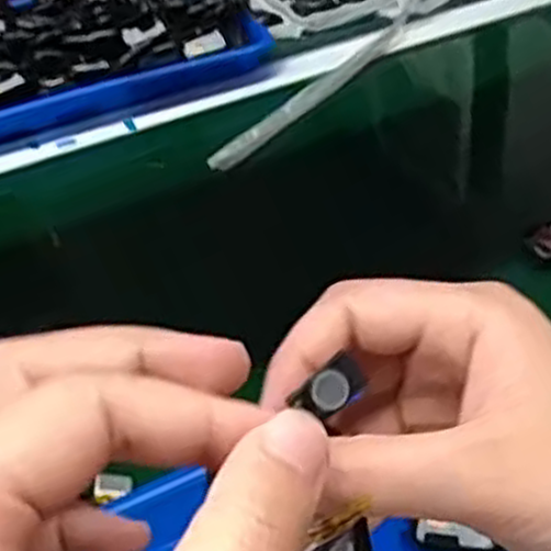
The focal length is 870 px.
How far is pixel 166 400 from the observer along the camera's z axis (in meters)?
0.151

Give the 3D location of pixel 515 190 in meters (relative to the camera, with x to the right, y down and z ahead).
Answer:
(0.485, -0.170, 1.748)

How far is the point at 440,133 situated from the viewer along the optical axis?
6.869 ft

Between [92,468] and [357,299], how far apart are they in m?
0.102

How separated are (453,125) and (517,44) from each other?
34.7 cm

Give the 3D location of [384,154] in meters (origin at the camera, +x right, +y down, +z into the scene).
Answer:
(0.273, -0.293, 2.182)

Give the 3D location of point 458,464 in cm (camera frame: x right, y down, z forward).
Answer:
(4.3, 4.5, 19.8)

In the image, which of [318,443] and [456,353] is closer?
[318,443]

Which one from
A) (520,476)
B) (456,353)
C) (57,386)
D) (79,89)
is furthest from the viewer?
(79,89)

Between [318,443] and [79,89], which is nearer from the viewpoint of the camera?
[318,443]

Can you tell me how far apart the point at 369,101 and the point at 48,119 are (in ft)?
4.769

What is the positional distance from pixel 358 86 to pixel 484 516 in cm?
197.2

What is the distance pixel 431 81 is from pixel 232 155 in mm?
1420

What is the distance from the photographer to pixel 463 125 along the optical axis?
2.040m

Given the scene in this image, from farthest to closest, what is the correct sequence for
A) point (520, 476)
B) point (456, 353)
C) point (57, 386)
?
point (456, 353)
point (520, 476)
point (57, 386)

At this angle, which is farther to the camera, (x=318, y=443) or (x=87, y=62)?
(x=87, y=62)

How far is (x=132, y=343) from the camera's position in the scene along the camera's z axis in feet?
0.581

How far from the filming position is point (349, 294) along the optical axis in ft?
0.756

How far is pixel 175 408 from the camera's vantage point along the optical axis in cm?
15.2

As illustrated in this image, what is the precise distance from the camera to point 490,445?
0.200 m

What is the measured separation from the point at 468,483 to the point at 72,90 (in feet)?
2.121

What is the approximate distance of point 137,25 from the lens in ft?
2.647

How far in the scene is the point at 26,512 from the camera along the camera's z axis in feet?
0.435
